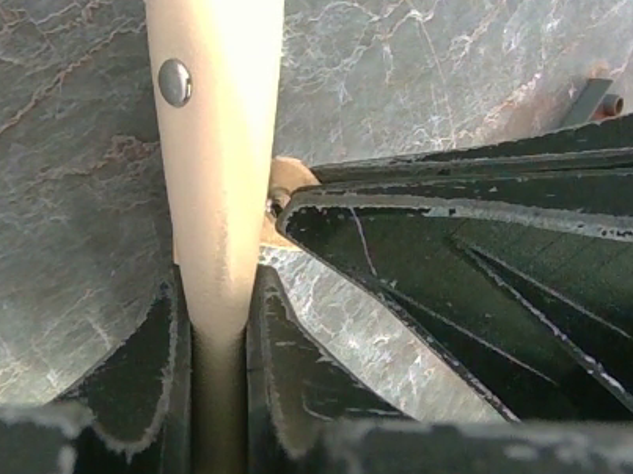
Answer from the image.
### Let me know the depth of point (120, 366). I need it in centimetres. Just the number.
8.9

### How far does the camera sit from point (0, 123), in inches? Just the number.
5.0

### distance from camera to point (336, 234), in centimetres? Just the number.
14.4

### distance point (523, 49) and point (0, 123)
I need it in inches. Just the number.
7.9

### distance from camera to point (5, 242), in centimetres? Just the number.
13.5

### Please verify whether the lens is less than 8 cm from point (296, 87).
Nope

